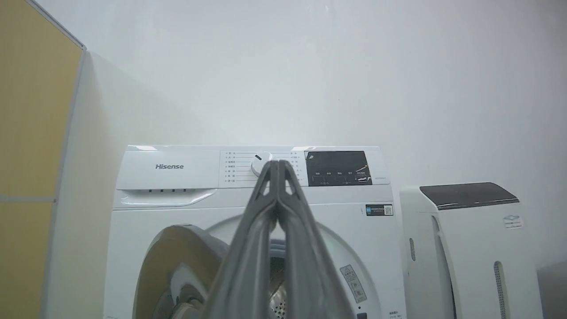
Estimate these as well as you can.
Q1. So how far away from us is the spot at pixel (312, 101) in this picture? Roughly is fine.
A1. 38 inches

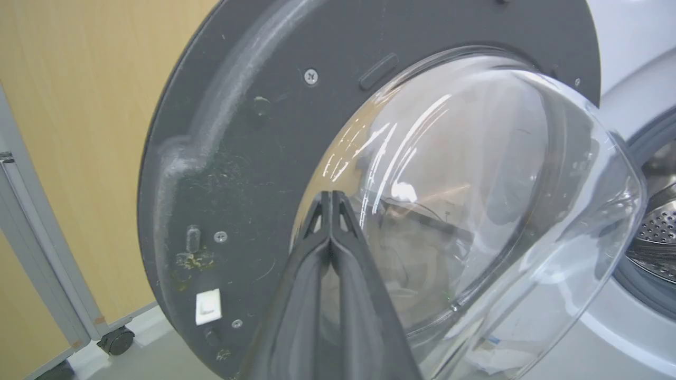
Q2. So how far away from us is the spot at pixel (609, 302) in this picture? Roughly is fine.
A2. 14 inches

